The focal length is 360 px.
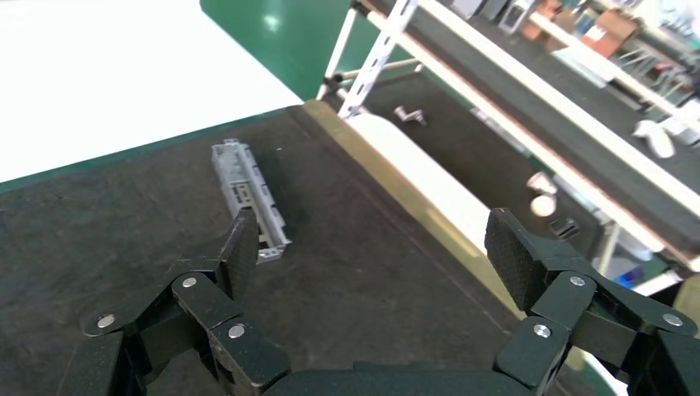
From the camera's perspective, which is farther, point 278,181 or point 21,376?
point 278,181

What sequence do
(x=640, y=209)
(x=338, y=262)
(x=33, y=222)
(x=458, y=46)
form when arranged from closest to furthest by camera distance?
(x=33, y=222) → (x=338, y=262) → (x=640, y=209) → (x=458, y=46)

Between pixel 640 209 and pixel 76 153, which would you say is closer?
pixel 76 153

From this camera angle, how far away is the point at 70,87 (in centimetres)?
39.9

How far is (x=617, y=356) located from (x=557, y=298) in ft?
0.080

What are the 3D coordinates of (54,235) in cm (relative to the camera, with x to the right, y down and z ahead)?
(-21.5, 2.4, 25.9)

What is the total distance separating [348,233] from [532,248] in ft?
0.843

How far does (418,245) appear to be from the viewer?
0.397 m

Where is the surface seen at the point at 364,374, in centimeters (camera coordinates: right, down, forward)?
(0.3, 3.4, 7.0)

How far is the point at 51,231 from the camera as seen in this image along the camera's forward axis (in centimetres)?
26.0

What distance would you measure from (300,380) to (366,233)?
12.28 inches

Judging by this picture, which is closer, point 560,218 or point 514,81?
point 514,81

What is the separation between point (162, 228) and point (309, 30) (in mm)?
1573

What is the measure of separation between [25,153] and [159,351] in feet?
1.165

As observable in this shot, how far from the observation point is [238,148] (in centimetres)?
36.1

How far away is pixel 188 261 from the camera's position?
0.116 m

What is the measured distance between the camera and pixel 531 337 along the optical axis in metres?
0.081

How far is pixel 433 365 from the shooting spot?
0.311 meters

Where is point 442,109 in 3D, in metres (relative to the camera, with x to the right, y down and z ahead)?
(0.400, -0.405, 1.560)

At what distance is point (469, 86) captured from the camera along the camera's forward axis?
92.5 centimetres

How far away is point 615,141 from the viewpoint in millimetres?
799

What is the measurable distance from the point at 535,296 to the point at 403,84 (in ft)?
4.999

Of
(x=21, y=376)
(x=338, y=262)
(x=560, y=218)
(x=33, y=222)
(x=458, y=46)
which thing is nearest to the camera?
(x=21, y=376)
